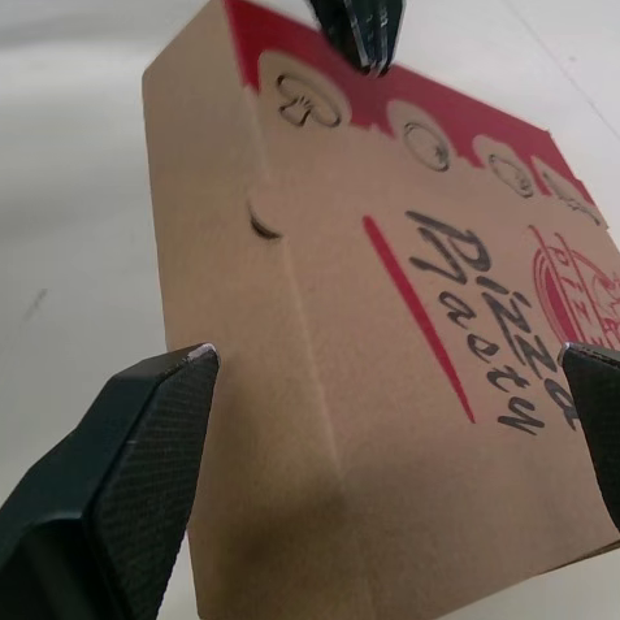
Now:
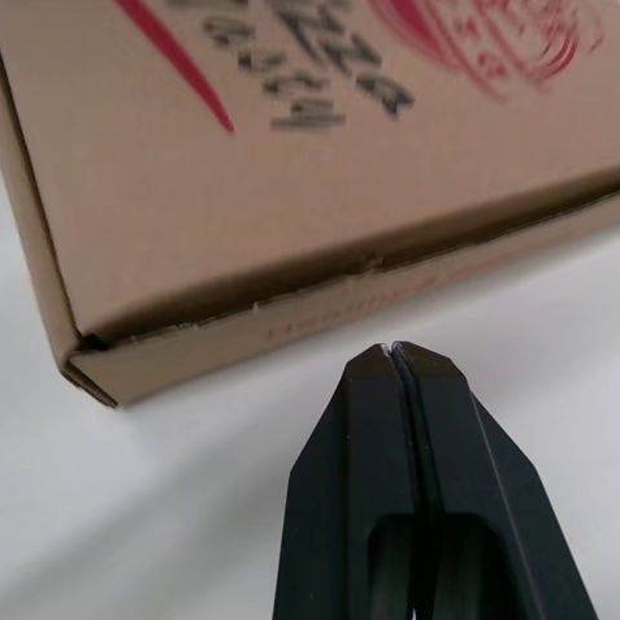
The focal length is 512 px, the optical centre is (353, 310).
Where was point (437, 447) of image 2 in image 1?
on the gripper
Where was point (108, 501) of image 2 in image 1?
out of view
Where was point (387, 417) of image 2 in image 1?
on the gripper
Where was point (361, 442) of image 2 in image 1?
on the gripper
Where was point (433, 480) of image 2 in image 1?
on the gripper
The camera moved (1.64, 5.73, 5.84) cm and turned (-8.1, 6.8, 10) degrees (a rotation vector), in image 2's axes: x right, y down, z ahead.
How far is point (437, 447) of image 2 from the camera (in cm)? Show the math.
In image 1: it moves with the camera, so can't triangulate
Depth by eye: about 6.4 cm
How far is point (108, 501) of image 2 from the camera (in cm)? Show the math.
In image 1: out of view, so can't triangulate
Depth by eye: about 12.3 cm
